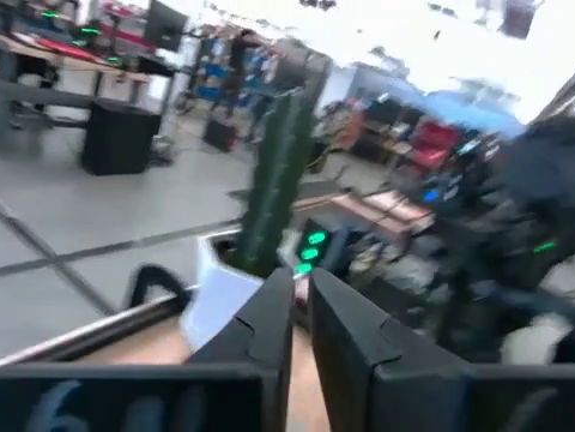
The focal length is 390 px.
The camera depth at point column 528, row 69 is 4.36 meters.
Between point column 528, row 69 and point column 10, row 241, the distance is 5.07 meters.
Given point column 10, row 241 and point column 217, row 90, the farther one from the lens is point column 217, row 90.
Of the pair point column 152, row 51 and point column 338, row 177, the one farther out is point column 338, row 177.
distance from point column 338, row 177 to point column 152, row 51 is roughly 3.11 meters
Out of point column 119, row 229 and point column 344, row 301, closest to the camera is point column 344, row 301.
